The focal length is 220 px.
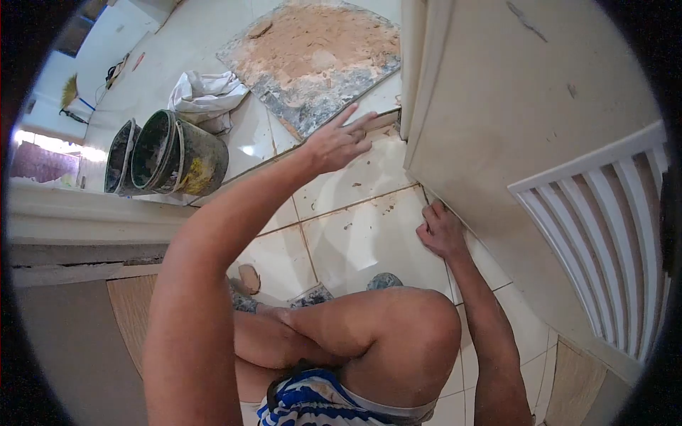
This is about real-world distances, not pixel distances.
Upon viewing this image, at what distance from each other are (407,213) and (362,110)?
247mm

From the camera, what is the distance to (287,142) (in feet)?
1.50

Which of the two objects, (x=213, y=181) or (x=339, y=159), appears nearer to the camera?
(x=339, y=159)

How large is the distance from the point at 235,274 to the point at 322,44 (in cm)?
67.2

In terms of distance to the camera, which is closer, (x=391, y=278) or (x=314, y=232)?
(x=391, y=278)

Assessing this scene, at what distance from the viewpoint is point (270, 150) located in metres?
0.47

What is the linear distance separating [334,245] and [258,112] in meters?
0.38

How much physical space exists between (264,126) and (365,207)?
31.1 centimetres

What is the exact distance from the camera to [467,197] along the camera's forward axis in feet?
1.37

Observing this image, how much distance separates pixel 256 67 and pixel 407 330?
2.260 feet

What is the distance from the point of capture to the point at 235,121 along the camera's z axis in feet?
1.60

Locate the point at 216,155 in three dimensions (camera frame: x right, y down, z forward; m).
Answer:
(-0.303, -0.158, 0.444)

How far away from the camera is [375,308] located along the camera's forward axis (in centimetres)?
30.4

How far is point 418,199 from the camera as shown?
469 millimetres

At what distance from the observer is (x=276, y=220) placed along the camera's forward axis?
53.8 cm

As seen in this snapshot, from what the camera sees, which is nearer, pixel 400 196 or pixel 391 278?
pixel 391 278

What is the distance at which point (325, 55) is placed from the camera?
428 mm

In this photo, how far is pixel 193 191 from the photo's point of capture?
430 mm

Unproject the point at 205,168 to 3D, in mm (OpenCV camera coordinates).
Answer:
(-311, -119, 416)

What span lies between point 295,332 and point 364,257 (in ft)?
0.74

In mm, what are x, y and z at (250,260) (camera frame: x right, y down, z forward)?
(-249, 106, 549)
